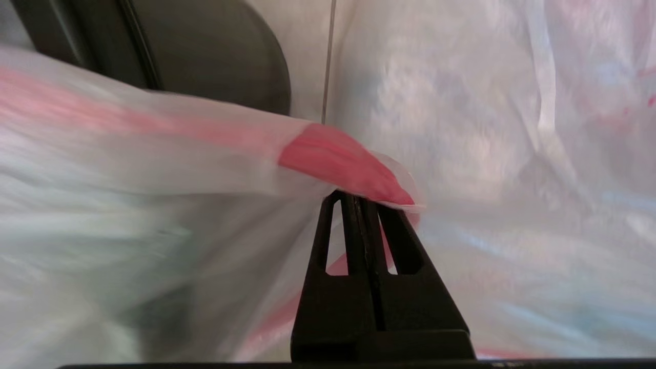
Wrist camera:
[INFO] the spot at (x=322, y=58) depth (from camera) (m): 0.285
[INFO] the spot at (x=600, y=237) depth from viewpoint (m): 0.186
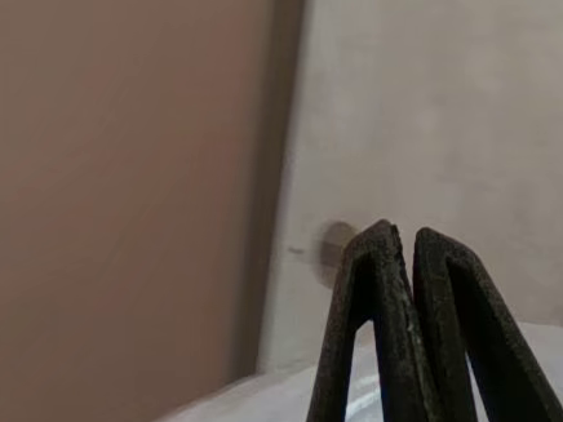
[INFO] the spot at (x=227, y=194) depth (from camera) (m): 0.746
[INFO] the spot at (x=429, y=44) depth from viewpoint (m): 0.606
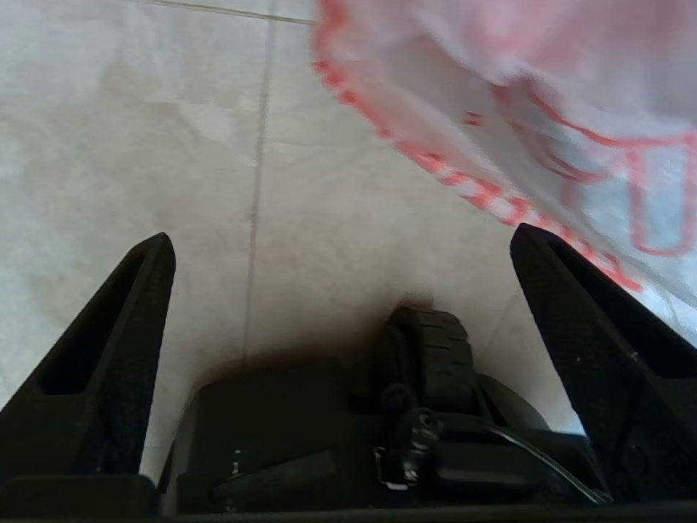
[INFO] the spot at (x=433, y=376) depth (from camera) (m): 0.437
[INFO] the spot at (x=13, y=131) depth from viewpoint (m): 0.384
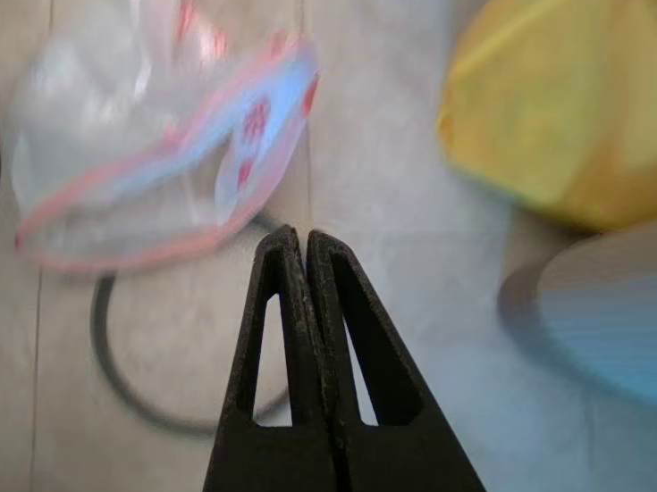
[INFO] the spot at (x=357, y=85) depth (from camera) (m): 0.685
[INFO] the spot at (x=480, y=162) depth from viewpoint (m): 0.636
